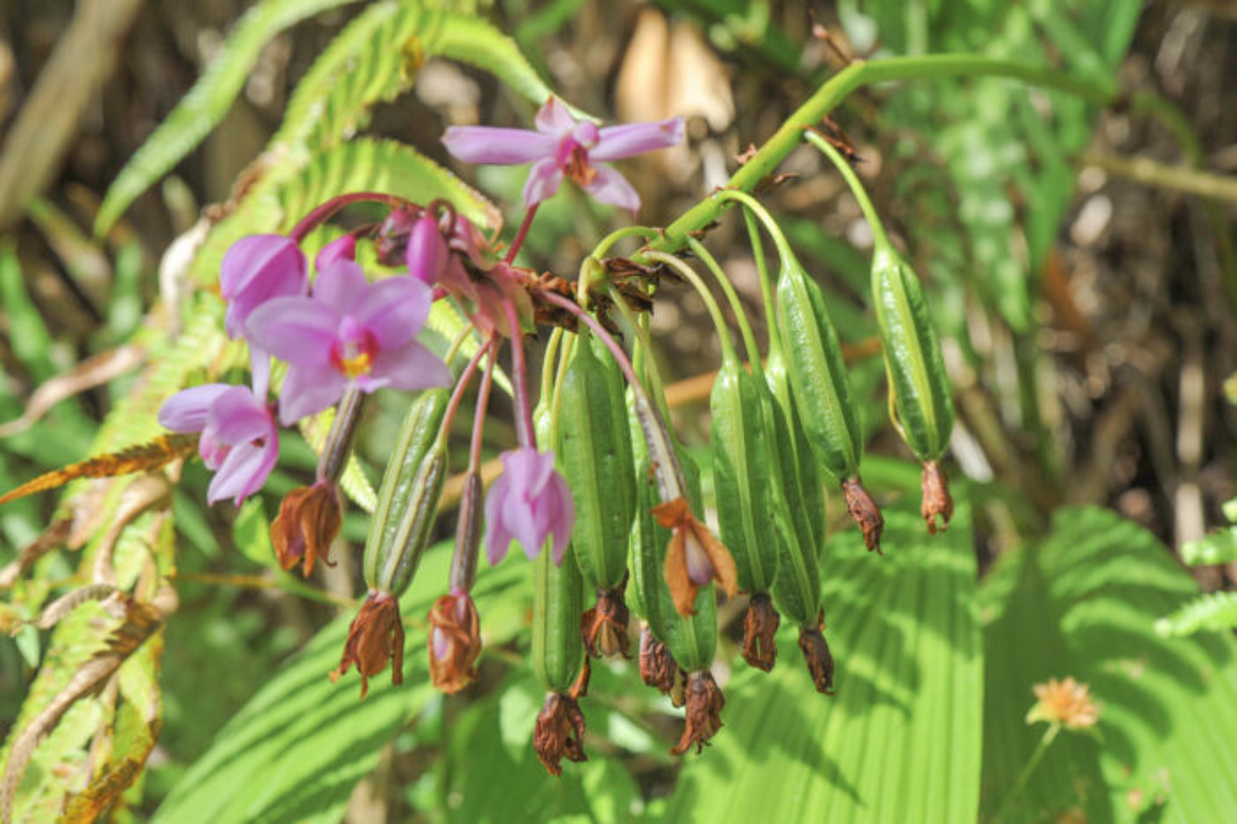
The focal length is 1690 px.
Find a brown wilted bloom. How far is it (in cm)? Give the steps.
Position in the image: (693, 556)
Edges: (674, 499), (695, 612)
Apparent size = √((695 − 674)² + (612 − 499)²) = 115 px
Actual size ≈ 1.5 cm
Distance = focal length × actual size / apparent size = 1690 × 1.5 / 115 = 22.0 cm
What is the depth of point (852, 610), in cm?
34.3
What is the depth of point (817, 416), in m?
0.255
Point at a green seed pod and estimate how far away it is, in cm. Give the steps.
Position in the image: (598, 464)
Edges: (587, 333), (607, 589)
Apparent size = √((607 − 587)² + (589 − 333)²) = 257 px
Actual size ≈ 3.7 cm
Distance = focal length × actual size / apparent size = 1690 × 3.7 / 257 = 24.3 cm
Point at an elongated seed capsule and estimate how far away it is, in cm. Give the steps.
Position in the image: (914, 375)
Edges: (886, 244), (942, 527)
Apparent size = √((942 − 886)² + (527 − 244)²) = 288 px
Actual size ≈ 4.5 cm
Distance = focal length × actual size / apparent size = 1690 × 4.5 / 288 = 26.4 cm
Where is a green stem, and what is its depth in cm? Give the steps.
Position in the image: (732, 305)
Edges: (693, 237), (764, 375)
Apparent size = √((764 − 693)² + (375 − 237)²) = 155 px
Actual size ≈ 2.3 cm
Distance = focal length × actual size / apparent size = 1690 × 2.3 / 155 = 25.1 cm
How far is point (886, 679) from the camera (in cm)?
31.6
